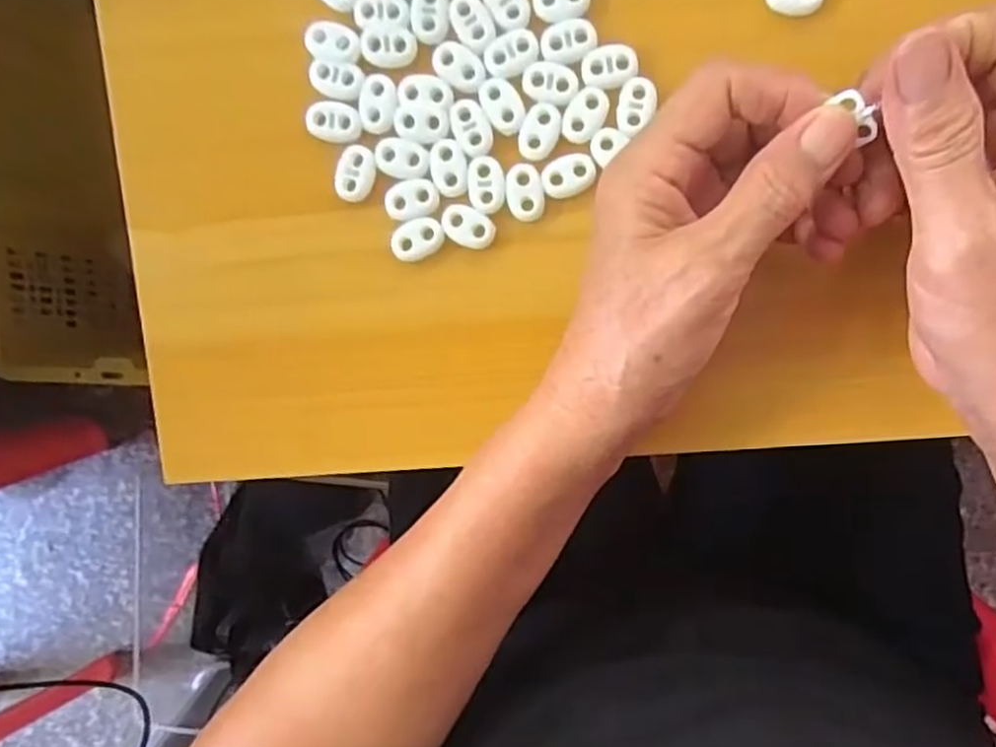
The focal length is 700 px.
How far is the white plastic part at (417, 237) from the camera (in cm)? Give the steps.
Edges: (390, 239), (445, 239)
Actual size ~ 2.3 cm
Apparent size = 445 - 390 = 55 px
Depth = focal length * actual size / apparent size = 700 * 2.3 / 55 = 29.3 cm
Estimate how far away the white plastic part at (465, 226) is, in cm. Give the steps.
Edges: (441, 227), (496, 227)
Actual size ~ 2.3 cm
Apparent size = 496 - 441 = 55 px
Depth = focal length * actual size / apparent size = 700 * 2.3 / 55 = 29.3 cm
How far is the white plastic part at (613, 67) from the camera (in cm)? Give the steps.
Edges: (580, 68), (639, 67)
Actual size ~ 2.4 cm
Apparent size = sqrt((639 - 580)**2 + (68 - 67)**2) = 59 px
Depth = focal length * actual size / apparent size = 700 * 2.4 / 59 = 28.5 cm
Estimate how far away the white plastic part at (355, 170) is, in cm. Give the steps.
Edges: (355, 144), (355, 203)
Actual size ~ 2.5 cm
Apparent size = 203 - 144 = 59 px
Depth = focal length * actual size / apparent size = 700 * 2.5 / 59 = 29.7 cm
